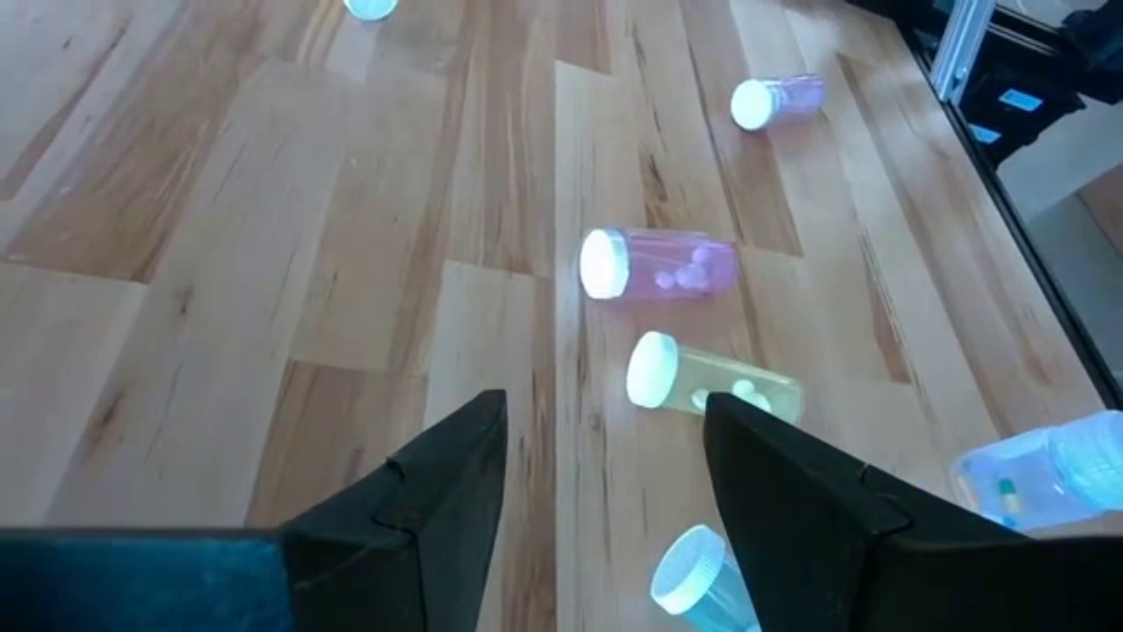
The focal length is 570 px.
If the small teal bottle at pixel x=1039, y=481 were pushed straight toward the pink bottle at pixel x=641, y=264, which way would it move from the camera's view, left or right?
Left.
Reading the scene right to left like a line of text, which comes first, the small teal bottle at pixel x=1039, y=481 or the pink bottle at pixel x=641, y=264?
The small teal bottle.
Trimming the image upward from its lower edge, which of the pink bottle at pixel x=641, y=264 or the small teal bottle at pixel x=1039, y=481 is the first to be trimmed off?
The small teal bottle.
